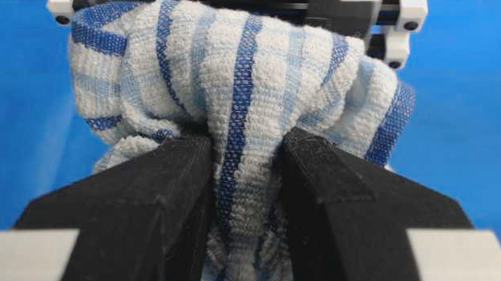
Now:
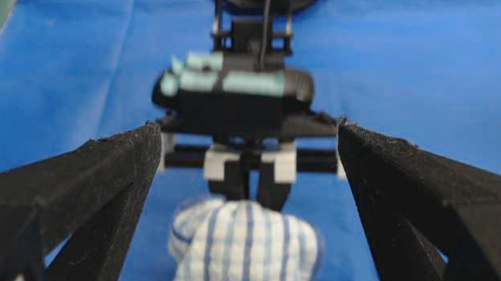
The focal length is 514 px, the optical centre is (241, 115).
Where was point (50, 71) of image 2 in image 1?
[12, 65]
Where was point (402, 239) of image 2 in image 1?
on the gripper
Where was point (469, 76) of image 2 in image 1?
[492, 82]
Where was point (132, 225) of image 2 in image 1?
on the gripper
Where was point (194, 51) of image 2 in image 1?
hidden
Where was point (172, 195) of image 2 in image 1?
hidden
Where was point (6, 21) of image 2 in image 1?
out of view
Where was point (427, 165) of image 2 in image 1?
on the gripper
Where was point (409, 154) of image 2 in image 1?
on the gripper
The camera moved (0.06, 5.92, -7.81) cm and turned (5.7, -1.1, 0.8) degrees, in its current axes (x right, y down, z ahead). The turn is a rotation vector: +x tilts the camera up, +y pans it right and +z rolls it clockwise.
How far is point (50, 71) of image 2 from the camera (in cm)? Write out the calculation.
In image 1: (12, 65)
Lens distortion: small
With the camera's turn undone = (12, 65) rotated by (-5.7, 1.1, -0.8) degrees = (24, 120)
Parallax in y = 120 - 71 = 49 px
Pixels from centre = 120 - 115 = 5 px
Depth = (focal length × move down - pixels from centre × move ahead) / parallax = (514 × 5.92 - 5 × (-7.81)) / 49 = (3042.88 - (-39.05)) / 49 = 3081.93 / 49 = 62.9 cm
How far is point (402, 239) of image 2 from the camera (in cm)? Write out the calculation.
In image 1: it moves with the camera, so can't triangulate
Depth ≈ 13.0 cm
